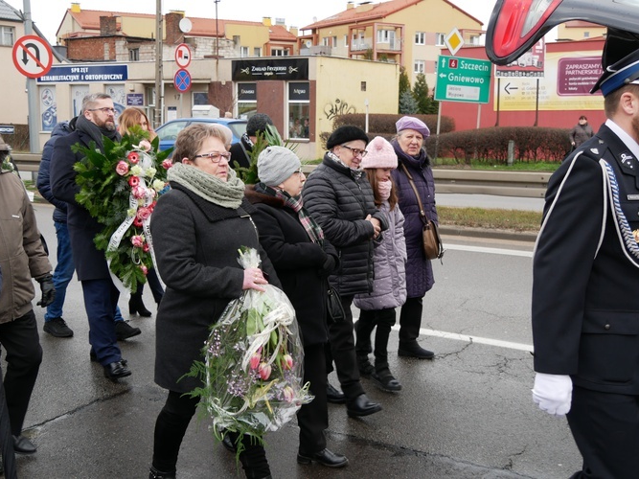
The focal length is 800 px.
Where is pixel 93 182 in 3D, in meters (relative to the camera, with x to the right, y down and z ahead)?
(-1.62, -0.41, 5.75)

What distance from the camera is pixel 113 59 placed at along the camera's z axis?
6244cm

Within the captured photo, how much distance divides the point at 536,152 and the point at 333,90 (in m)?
12.5

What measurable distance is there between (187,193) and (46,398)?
8.08ft

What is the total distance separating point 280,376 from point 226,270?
22.0 inches

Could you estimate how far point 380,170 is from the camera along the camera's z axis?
560 cm

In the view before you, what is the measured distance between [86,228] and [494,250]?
6.37 meters

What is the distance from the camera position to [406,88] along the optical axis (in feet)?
181

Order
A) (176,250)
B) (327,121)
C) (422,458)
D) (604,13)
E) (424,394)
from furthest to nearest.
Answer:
(327,121)
(424,394)
(422,458)
(176,250)
(604,13)

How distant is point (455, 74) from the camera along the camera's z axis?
21.2 meters

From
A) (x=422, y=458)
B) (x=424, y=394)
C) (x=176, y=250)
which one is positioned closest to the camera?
(x=176, y=250)

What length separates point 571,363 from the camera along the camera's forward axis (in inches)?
113

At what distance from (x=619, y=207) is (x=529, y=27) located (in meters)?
0.73

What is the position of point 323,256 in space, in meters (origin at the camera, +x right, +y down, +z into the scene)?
(0.02, 0.09, 4.45)

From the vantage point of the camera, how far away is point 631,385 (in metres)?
2.90

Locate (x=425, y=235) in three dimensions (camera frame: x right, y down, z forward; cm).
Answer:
(81, -3, 607)

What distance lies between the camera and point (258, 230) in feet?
14.3

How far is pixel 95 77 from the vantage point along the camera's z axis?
21.4m

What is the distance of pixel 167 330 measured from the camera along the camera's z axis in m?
3.88

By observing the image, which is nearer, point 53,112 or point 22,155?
point 22,155

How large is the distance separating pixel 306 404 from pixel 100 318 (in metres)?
2.13

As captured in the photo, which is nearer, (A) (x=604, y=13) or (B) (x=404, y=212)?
(A) (x=604, y=13)

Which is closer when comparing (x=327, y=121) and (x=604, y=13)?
(x=604, y=13)
